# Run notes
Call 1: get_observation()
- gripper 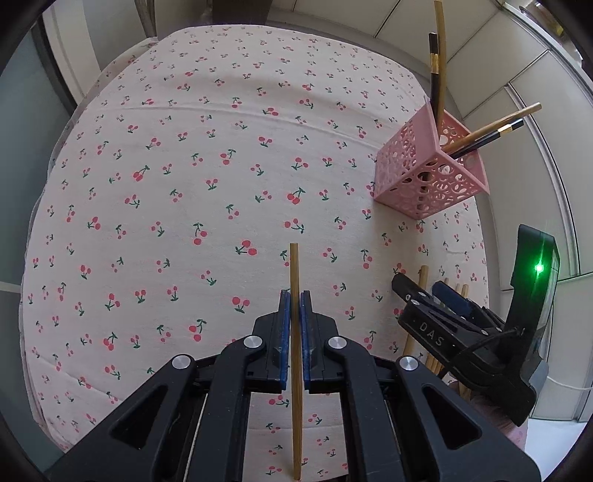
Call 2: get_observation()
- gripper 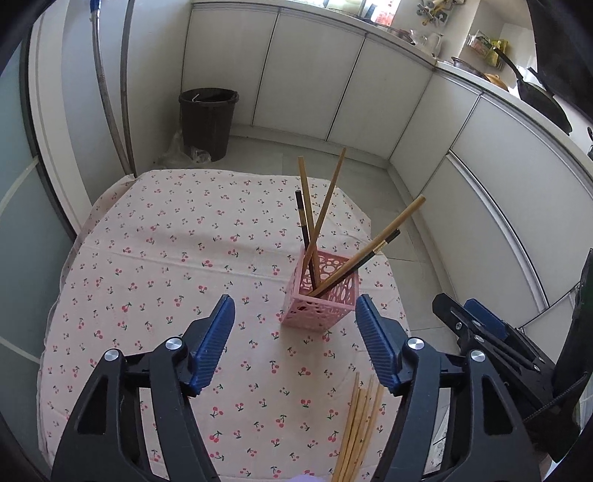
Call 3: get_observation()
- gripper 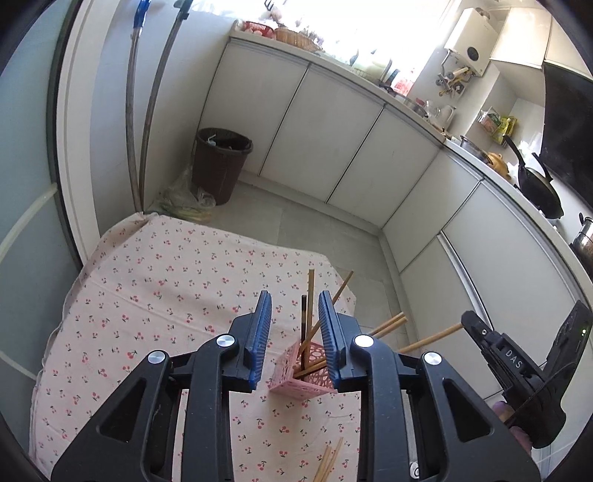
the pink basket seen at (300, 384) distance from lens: 26.5 cm
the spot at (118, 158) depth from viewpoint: 45.4 cm
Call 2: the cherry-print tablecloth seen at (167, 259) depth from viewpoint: 32.4 cm
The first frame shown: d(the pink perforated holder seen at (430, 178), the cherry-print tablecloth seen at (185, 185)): 21.3 cm
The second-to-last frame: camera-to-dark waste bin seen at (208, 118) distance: 74.3 cm
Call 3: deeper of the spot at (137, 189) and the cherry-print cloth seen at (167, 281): the spot at (137, 189)
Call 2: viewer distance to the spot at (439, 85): 74.5 cm
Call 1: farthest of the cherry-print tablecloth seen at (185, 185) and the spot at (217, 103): the spot at (217, 103)
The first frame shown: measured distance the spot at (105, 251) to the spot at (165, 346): 9.8 cm
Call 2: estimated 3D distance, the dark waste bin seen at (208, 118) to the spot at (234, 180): 48.2 cm
